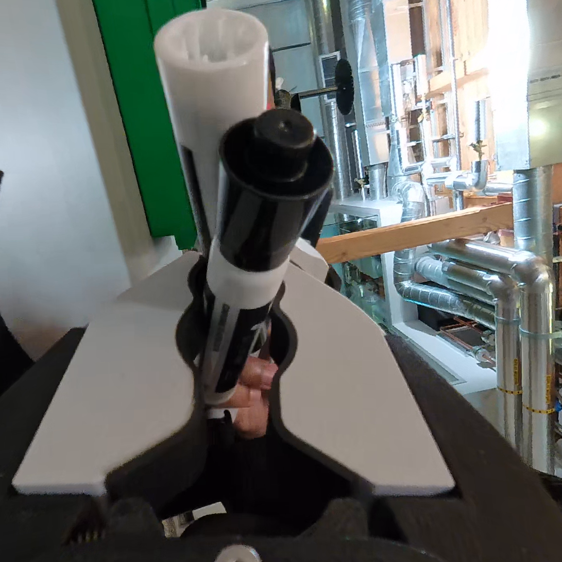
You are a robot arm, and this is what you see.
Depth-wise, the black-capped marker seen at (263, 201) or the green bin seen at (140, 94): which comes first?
the black-capped marker
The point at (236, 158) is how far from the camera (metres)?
0.065m
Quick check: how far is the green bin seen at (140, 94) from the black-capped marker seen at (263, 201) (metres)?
0.421m
